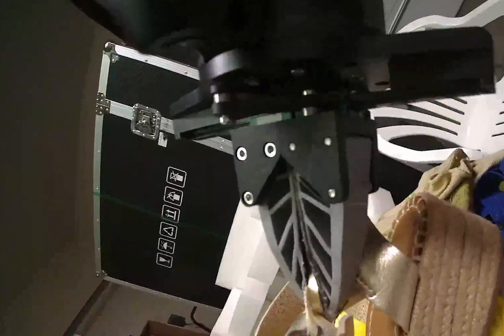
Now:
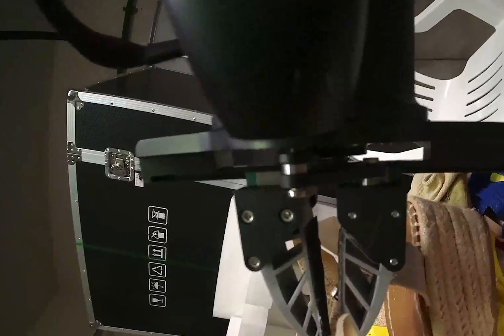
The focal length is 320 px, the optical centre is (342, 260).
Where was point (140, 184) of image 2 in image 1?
[163, 144]
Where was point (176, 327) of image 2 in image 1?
[179, 289]
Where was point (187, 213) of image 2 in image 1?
[205, 181]
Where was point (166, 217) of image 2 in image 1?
[184, 180]
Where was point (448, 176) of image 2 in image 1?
[454, 178]
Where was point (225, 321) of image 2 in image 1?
[226, 291]
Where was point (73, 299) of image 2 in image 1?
[85, 247]
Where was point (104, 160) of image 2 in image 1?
[131, 116]
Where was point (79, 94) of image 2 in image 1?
[115, 47]
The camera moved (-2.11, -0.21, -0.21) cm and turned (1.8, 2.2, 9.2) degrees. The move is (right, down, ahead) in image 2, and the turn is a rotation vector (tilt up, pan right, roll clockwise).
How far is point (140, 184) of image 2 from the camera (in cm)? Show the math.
Match in image 1: (163, 144)
Lens distortion: too large to triangulate
Depth ≈ 103.7 cm
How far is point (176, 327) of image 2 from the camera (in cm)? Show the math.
Match in image 1: (179, 289)
Lens distortion: too large to triangulate
Depth ≈ 142.5 cm
